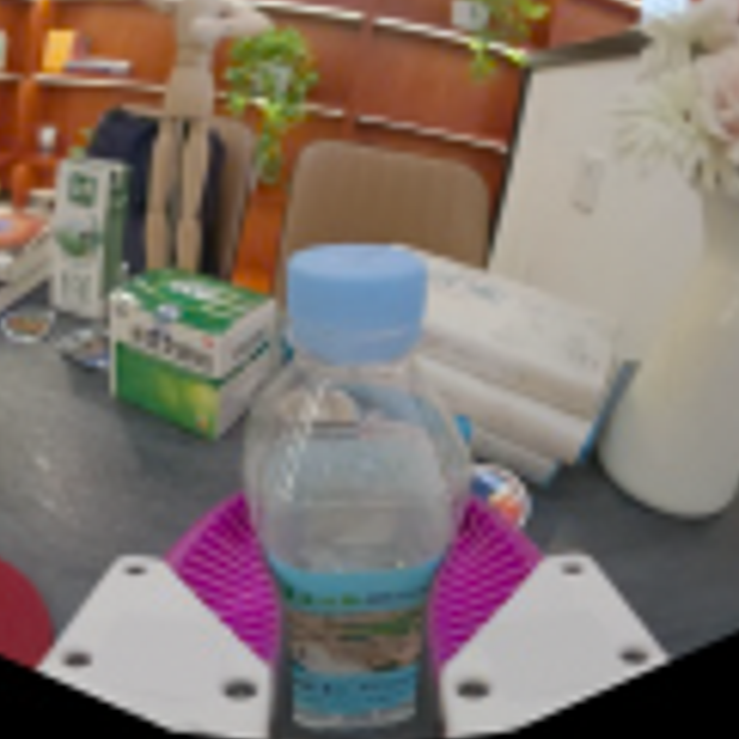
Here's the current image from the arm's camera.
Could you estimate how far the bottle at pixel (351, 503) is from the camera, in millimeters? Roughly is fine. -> 98
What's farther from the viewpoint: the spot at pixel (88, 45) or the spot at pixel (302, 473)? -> spot at pixel (88, 45)
